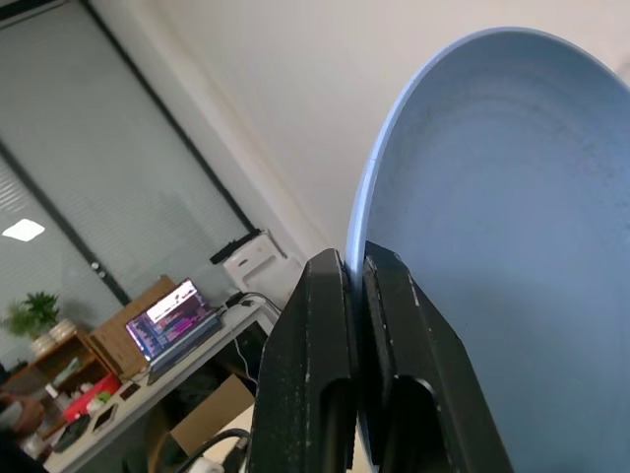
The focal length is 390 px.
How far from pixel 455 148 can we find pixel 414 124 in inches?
0.81

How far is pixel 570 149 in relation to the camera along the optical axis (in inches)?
6.22

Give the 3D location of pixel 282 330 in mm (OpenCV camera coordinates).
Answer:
(-5, 16, 67)

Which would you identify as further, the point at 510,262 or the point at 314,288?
the point at 510,262

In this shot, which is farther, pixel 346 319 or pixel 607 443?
pixel 607 443

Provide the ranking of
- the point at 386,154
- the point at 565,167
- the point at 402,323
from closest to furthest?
the point at 402,323 → the point at 386,154 → the point at 565,167

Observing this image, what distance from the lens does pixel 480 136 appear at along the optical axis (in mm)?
137

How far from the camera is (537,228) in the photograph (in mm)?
147

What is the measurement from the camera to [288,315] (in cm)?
7.0

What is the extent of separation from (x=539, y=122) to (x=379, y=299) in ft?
0.407

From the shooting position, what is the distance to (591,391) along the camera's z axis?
139 mm

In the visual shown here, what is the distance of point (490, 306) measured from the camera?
0.429 ft

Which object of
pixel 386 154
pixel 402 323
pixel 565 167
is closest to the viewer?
pixel 402 323

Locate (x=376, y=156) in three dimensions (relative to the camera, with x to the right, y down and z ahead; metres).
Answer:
(0.015, -0.019, 0.092)

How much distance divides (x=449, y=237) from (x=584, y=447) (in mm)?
86

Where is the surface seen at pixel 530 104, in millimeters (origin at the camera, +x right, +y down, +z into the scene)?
(84, -51, 148)

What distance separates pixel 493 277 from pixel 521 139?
55mm

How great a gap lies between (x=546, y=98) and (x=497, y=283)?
0.078 meters

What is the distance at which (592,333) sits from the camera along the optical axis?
0.486 ft

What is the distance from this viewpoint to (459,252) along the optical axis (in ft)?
0.420

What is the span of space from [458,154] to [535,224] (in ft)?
0.147

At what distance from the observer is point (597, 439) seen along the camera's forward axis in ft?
0.439
